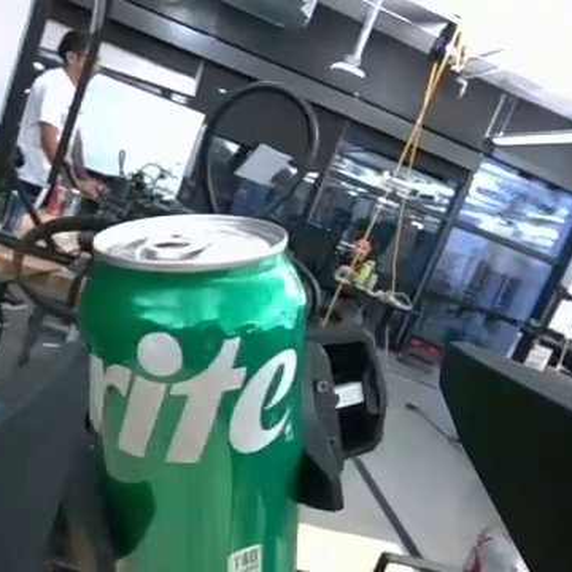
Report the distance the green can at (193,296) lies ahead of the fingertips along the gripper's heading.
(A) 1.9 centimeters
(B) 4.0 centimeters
A
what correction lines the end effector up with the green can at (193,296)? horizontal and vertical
1.9 centimeters left / 0.9 centimeters up.
